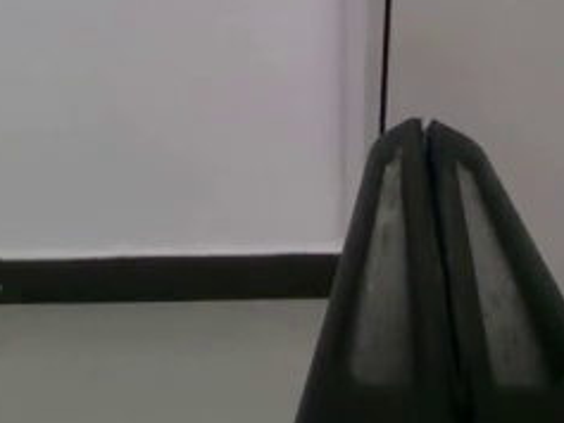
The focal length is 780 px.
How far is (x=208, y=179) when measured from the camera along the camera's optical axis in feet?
2.444

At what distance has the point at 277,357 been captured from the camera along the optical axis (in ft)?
2.596

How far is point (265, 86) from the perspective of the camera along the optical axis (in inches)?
26.74

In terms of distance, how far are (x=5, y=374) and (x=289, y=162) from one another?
347mm

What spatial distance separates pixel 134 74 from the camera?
67.5 cm

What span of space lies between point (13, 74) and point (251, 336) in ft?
1.113

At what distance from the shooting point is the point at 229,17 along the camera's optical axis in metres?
0.637

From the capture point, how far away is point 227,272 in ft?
2.659

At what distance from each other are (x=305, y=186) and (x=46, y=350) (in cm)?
30.9

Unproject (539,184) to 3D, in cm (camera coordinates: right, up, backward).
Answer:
(15.1, 1.6, -44.1)

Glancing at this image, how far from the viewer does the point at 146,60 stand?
0.666 m

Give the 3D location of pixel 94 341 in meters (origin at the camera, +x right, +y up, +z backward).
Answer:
(-0.187, -0.130, -0.810)

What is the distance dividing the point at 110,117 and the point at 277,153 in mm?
152

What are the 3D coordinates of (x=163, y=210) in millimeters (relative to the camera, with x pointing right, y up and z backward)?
(-114, 2, -771)

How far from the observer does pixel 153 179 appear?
0.745m

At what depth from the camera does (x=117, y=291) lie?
2.709ft

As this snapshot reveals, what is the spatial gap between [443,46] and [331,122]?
32.1 centimetres
